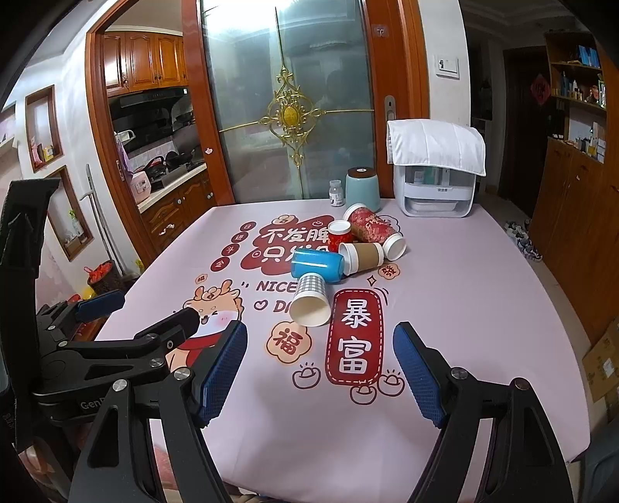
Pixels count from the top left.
The spot at [412, 209] and the spot at [491, 286]: which of them is farther from the lens?
=> The spot at [412, 209].
How far away from the viewer does the spot at [170, 219] sit?
=> Approx. 153.1 centimetres.
Which has more distance from the camera: the spot at [192, 270] or the spot at [274, 179]?
=> The spot at [274, 179].
The spot at [317, 351] closer than 55 centimetres to the lens? (yes/no)
=> Yes.
